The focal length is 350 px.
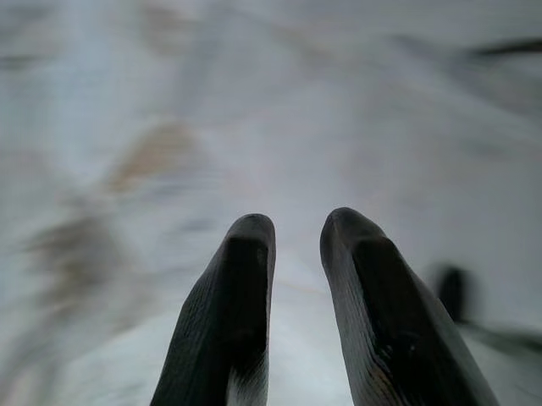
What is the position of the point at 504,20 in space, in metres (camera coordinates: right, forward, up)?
(0.583, 0.849, 0.467)

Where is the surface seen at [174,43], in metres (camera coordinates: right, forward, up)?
(-0.279, 0.956, 0.458)

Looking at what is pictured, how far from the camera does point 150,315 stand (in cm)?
85.8

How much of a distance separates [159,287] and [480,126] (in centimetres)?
89.8

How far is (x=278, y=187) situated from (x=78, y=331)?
68.7 cm

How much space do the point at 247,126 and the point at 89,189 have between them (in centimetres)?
51.2

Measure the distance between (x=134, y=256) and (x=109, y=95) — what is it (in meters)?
0.493

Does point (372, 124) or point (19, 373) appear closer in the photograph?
point (372, 124)

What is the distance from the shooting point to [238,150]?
33.53 inches

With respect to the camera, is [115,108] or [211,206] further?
[115,108]

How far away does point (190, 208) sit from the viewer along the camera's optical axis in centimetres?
86.2

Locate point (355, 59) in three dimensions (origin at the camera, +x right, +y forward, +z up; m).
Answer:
(0.203, 0.837, 0.360)

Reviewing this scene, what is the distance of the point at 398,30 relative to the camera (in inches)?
32.99

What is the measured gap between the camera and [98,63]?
41.17 inches

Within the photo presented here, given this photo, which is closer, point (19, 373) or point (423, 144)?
point (423, 144)

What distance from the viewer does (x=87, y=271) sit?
0.955m

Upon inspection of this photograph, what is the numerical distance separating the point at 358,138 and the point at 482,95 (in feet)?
1.102

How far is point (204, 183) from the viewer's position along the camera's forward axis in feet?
2.825

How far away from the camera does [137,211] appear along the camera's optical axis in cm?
91.7

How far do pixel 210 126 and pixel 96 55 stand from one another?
50.0cm

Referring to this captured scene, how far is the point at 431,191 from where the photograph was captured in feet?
2.710
